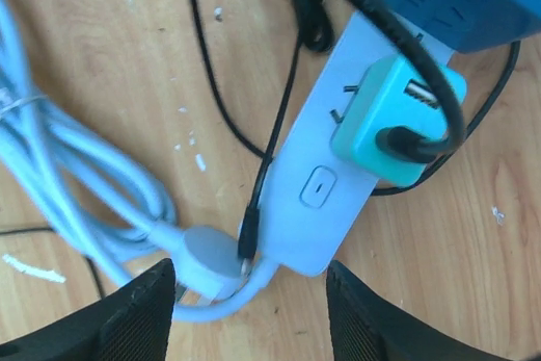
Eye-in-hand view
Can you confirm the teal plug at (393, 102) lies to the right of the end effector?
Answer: Yes
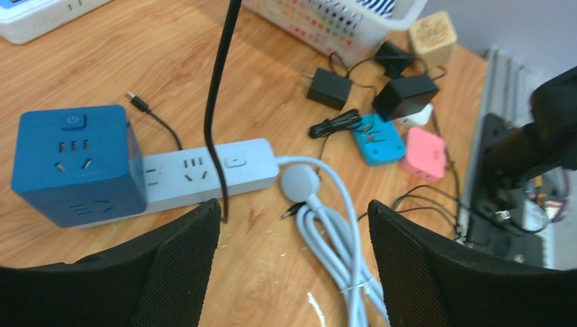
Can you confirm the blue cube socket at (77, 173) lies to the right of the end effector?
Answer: No
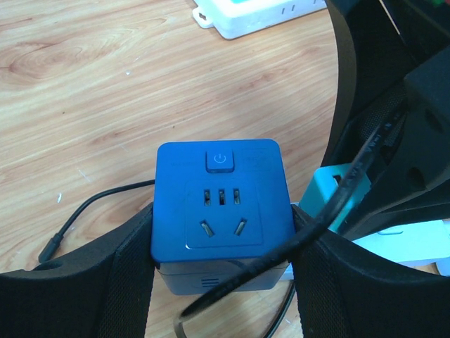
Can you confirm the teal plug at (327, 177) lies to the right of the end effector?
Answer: Yes
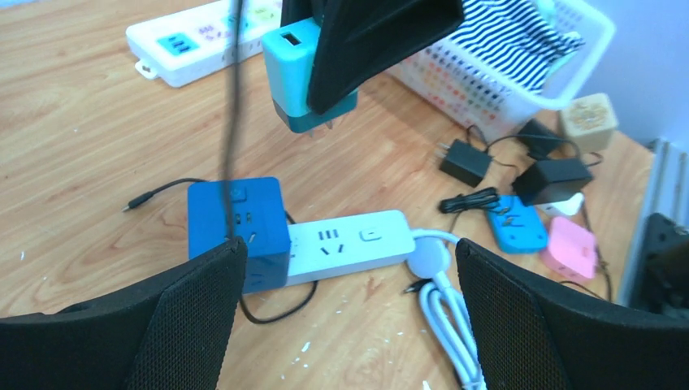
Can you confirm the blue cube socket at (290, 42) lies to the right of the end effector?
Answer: No
